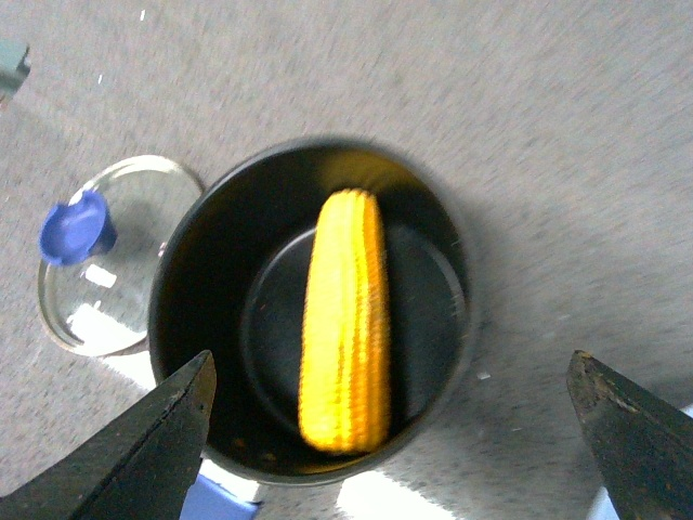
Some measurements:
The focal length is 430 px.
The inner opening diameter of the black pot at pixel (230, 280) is 158 mm.
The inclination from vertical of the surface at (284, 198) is 3°.
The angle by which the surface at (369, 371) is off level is 55°.
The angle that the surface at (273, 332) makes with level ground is 2°.
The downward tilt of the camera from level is 64°.
